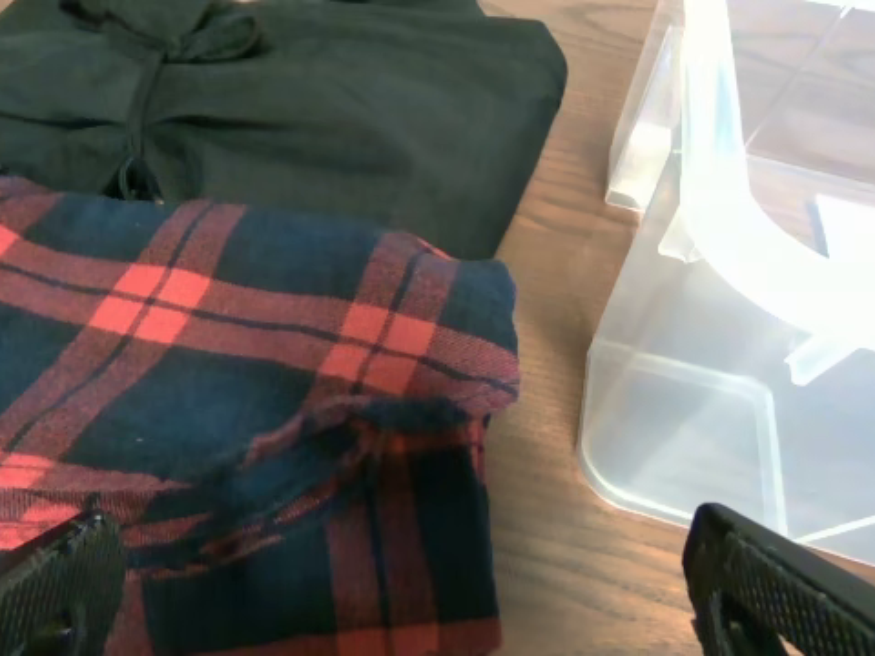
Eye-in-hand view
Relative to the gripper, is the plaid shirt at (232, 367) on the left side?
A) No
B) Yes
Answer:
B) Yes
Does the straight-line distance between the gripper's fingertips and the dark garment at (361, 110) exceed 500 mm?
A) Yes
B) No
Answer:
B) No
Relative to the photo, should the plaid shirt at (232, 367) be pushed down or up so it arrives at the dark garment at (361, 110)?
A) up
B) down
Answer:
A) up
